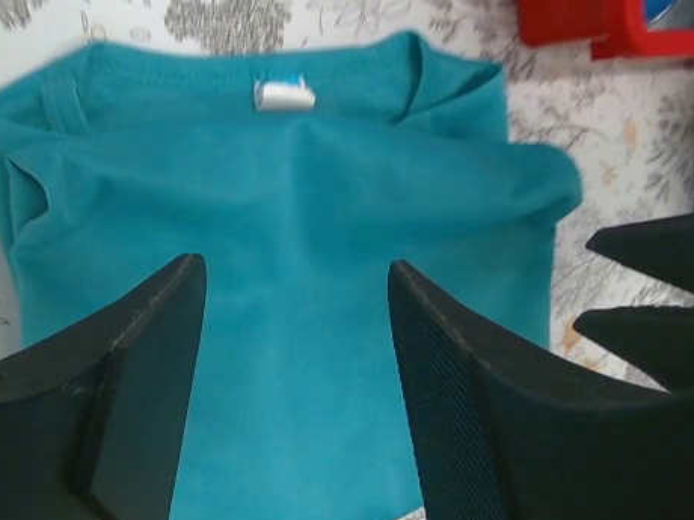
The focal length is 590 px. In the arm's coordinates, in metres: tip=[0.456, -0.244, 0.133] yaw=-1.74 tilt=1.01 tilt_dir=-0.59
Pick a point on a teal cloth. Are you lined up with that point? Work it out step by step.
Teal cloth: at (130, 159)
Spot straight below the gripper: (173, 248)
Error right in the picture ≈ -0.017 m
Error up in the picture ≈ 0.033 m
Picture right, in the arm's axes = (cos(yaw), sin(yaw)) = (cos(-1.74), sin(-1.74)) = (-0.168, -0.986)
Picture up, in the arm's axes = (-sin(yaw), cos(yaw)) = (0.986, -0.168)
Move = error right × picture right + error up × picture up = -0.017 × (-0.168, -0.986) + 0.033 × (0.986, -0.168) = (0.035, 0.011) m
New position = tip + move = (0.456, -0.244) + (0.035, 0.011) = (0.491, -0.233) m
Length of the move = √(0.035² + 0.011²) = 0.037 m
Lined up (within 0.02 m)? 0.037 ≥ 0.02, so no
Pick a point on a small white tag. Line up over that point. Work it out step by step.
Small white tag: at (273, 95)
Spot straight below the gripper: (173, 248)
Error right in the picture ≈ 0.052 m
Error up in the picture ≈ 0.064 m
Picture right, in the arm's axes = (cos(yaw), sin(yaw)) = (cos(-1.74), sin(-1.74)) = (-0.168, -0.986)
Picture up, in the arm's axes = (-sin(yaw), cos(yaw)) = (0.986, -0.168)
Move = error right × picture right + error up × picture up = 0.052 × (-0.168, -0.986) + 0.064 × (0.986, -0.168) = (0.054, -0.062) m
New position = tip + move = (0.456, -0.244) + (0.054, -0.062) = (0.510, -0.306) m
Length of the move = √(0.054² + (-0.062)²) = 0.082 m
Lined up before the move (within 0.02 m)? 0.082 ≥ 0.02, so no
